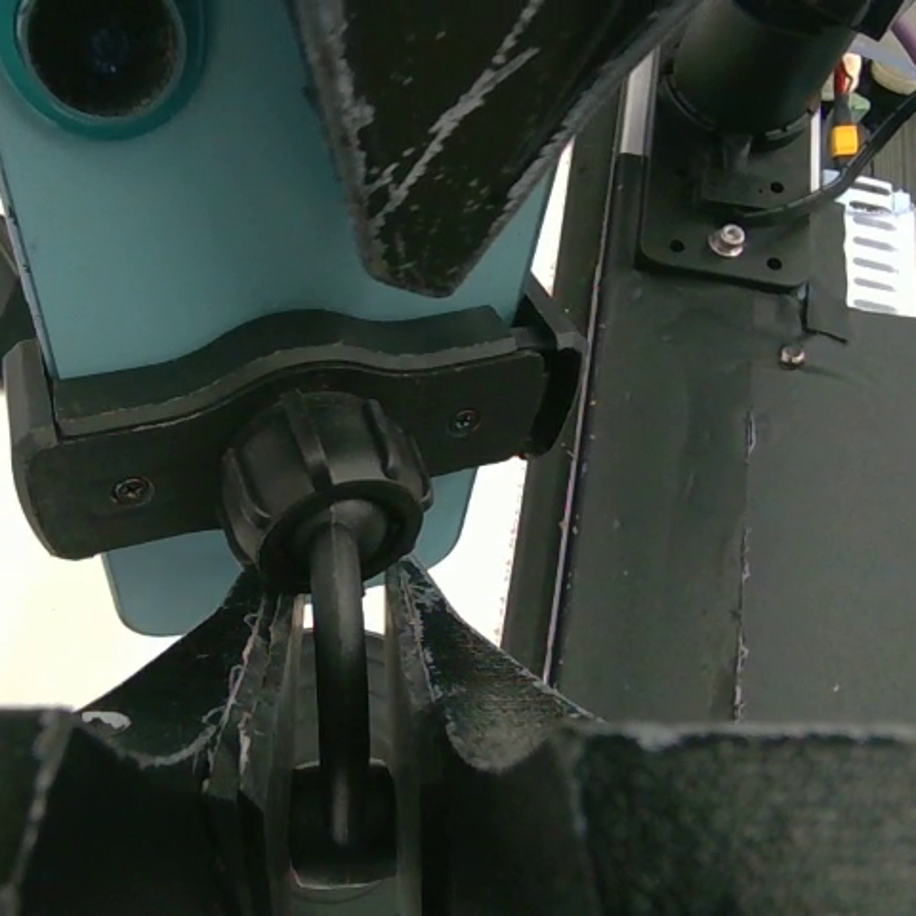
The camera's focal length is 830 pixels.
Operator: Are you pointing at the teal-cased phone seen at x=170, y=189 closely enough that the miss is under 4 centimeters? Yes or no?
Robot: No
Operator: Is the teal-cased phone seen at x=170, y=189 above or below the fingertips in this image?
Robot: The teal-cased phone seen at x=170, y=189 appears above the fingertips in the image.
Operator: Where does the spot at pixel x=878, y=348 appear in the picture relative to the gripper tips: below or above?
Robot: In the picture, the spot at pixel x=878, y=348 is above the gripper tips.
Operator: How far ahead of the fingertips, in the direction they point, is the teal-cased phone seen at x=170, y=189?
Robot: Still 0.8 centimeters.
